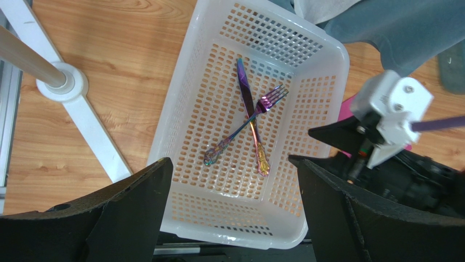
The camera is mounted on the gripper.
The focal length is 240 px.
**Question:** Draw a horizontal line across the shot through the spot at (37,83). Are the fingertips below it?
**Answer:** yes

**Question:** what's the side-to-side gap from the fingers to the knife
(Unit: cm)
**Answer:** right by 5.1cm

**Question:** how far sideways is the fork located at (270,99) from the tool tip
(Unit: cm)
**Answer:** right by 6.5cm

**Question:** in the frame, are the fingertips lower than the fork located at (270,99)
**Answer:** yes

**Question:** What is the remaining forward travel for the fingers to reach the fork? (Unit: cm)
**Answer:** 26.2cm

